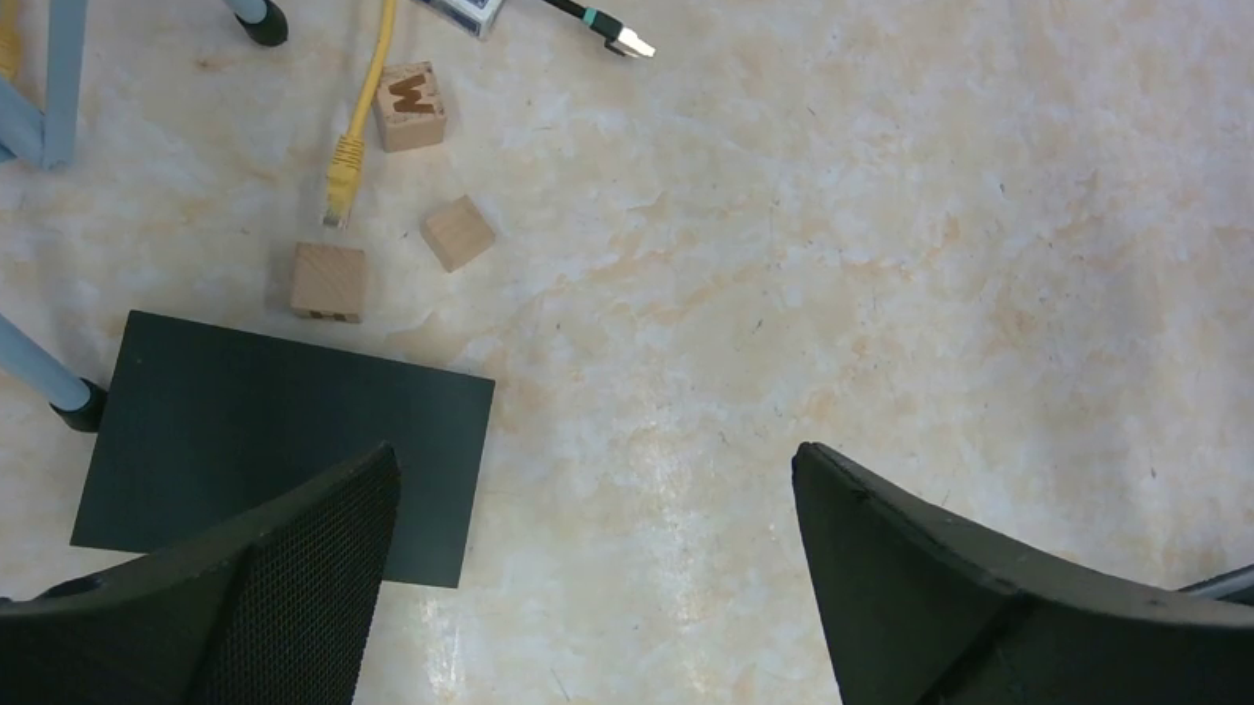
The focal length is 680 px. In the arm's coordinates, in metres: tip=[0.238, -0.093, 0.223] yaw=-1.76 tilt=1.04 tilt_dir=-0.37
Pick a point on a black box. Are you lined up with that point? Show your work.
Black box: pixel (289, 445)
Spot straight below the gripper: (482, 467)
Gap right in the picture ≈ -0.085 m
Gap up in the picture ≈ 0.009 m
Picture right, in the arm's axes = (cos(yaw), sin(yaw)) = (cos(-1.76), sin(-1.76)) = (-0.188, -0.982)
Picture up, in the arm's axes = (-sin(yaw), cos(yaw)) = (0.982, -0.188)
Move = gap right × picture right + gap up × picture up = -0.085 × (-0.188, -0.982) + 0.009 × (0.982, -0.188) = (0.025, 0.082) m
Goal = tip + move = (0.238, -0.093) + (0.025, 0.082) = (0.263, -0.011) m
Distance to move = √(0.025² + 0.082²) = 0.086 m
Lined up (within 0.02 m)? 0.086 ≥ 0.02, so no
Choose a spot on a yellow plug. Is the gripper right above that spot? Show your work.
Yellow plug: pixel (343, 171)
Spot straight below the gripper: (482, 467)
Gap right in the picture ≈ -0.069 m
Gap up in the picture ≈ 0.133 m
Picture right, in the arm's axes = (cos(yaw), sin(yaw)) = (cos(-1.76), sin(-1.76)) = (-0.188, -0.982)
Picture up, in the arm's axes = (-sin(yaw), cos(yaw)) = (0.982, -0.188)
Move = gap right × picture right + gap up × picture up = -0.069 × (-0.188, -0.982) + 0.133 × (0.982, -0.188) = (0.144, 0.043) m
Goal = tip + move = (0.238, -0.093) + (0.144, 0.043) = (0.382, -0.050) m
Distance to move = √(0.144² + 0.043²) = 0.150 m
Lined up (within 0.02 m)? 0.150 ≥ 0.02, so no
